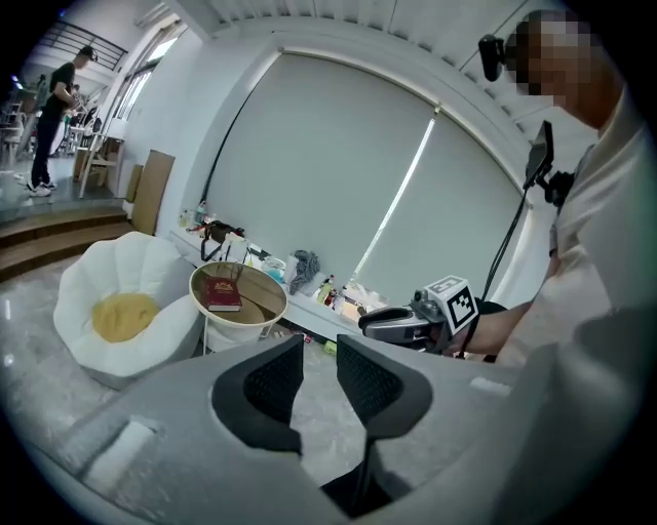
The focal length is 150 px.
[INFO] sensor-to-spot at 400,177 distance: 1.20 m
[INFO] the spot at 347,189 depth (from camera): 1.26 m
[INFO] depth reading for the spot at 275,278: 1.33 m
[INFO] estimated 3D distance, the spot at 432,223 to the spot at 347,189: 0.85 m
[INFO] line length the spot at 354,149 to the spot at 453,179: 0.99 m
